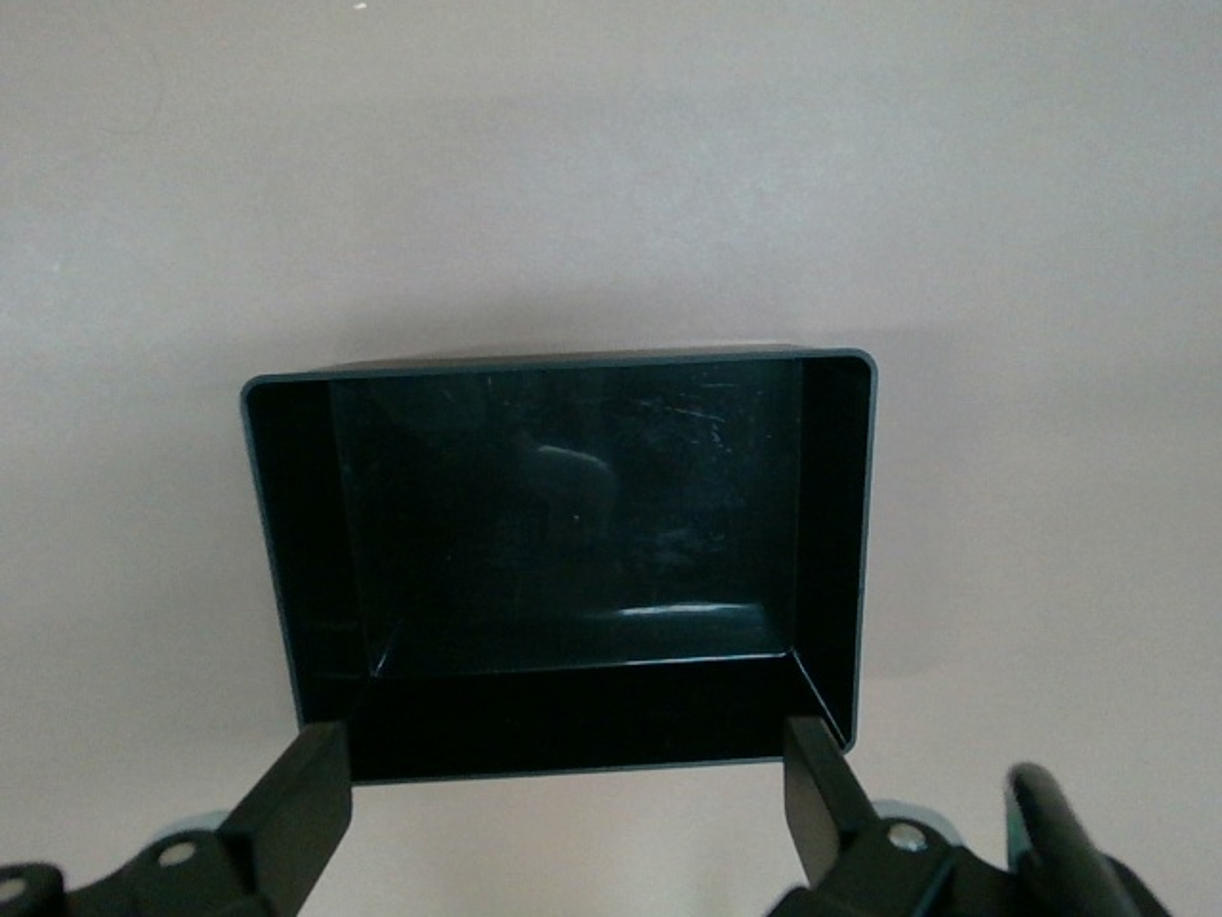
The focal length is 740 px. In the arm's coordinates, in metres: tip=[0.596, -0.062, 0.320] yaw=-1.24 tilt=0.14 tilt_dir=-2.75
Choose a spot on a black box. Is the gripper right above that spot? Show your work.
Black box: at (573, 554)
Where the gripper would land: (589, 432)
Gap right in the image ≈ -0.011 m
Gap up in the image ≈ -0.082 m
Image right, in the arm's axes = (cos(yaw), sin(yaw)) = (cos(-1.24), sin(-1.24)) = (0.325, -0.946)
Image up, in the arm's axes = (-sin(yaw), cos(yaw)) = (0.946, 0.325)
Move = gap right · image right + gap up · image up = -0.011 · (0.325, -0.946) + (-0.082) · (0.946, 0.325) = (-0.081, -0.016) m
New position = tip + move = (0.596, -0.062) + (-0.081, -0.016) = (0.515, -0.078) m
Distance to move = √((-0.081)² + (-0.016)²) = 0.083 m
Lined up (within 0.02 m)? 0.083 ≥ 0.02, so no
